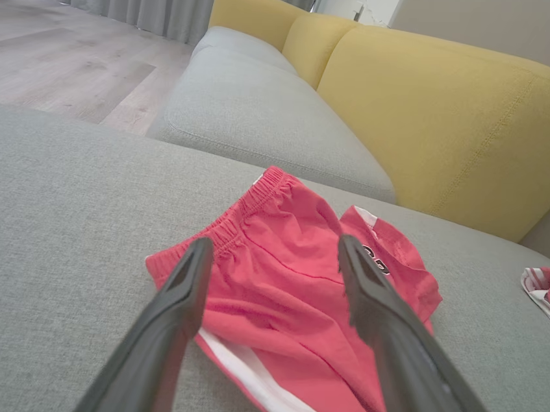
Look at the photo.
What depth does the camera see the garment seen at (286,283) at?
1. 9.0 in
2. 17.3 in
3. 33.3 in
1
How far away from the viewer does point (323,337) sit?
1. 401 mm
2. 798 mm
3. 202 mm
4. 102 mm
3
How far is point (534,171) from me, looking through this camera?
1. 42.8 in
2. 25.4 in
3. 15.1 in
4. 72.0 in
2
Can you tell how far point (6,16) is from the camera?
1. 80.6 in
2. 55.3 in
1
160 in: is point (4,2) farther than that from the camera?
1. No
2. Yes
1
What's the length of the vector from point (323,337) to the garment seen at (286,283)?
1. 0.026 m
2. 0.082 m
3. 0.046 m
3
